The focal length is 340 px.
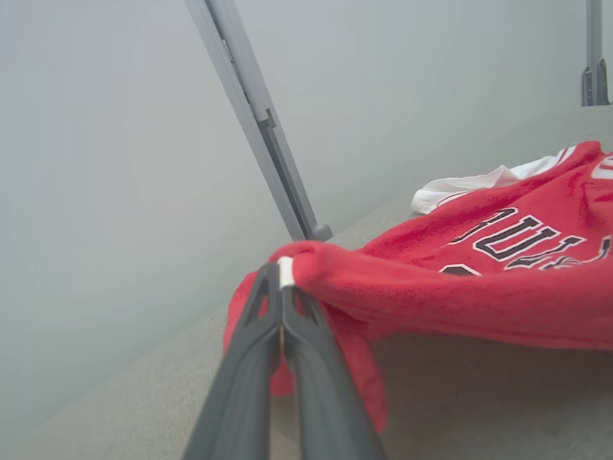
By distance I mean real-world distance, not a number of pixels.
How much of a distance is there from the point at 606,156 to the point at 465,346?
0.235m

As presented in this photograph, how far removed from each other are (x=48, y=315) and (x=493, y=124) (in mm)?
1052

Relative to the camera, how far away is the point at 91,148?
496mm

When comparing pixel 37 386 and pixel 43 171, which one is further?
pixel 37 386

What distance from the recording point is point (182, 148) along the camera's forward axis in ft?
1.835

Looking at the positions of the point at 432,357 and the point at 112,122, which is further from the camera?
the point at 112,122

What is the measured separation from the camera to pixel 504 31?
82.6 centimetres

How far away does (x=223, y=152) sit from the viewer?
0.593 metres

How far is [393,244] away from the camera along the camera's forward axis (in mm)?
317

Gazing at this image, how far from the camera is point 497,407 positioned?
0.585 feet

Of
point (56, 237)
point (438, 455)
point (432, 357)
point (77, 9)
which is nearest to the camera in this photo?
point (438, 455)

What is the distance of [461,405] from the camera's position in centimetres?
18.5

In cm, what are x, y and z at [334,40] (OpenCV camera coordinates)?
(5.1, -34.8, 64.3)

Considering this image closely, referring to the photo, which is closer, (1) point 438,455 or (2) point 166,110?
(1) point 438,455

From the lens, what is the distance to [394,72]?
2.359 ft

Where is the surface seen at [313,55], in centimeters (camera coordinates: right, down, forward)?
(1.1, -31.7, 63.1)

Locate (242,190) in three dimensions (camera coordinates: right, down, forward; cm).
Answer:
(-12.0, -7.2, 62.7)

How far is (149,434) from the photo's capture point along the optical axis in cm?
24.5

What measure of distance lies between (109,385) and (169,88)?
431 mm

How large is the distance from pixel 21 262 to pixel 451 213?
0.594 metres

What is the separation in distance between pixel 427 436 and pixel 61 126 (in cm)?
57.3

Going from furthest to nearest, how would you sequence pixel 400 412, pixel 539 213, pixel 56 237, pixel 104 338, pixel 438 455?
pixel 104 338, pixel 56 237, pixel 539 213, pixel 400 412, pixel 438 455

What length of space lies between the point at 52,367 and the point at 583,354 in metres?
0.705
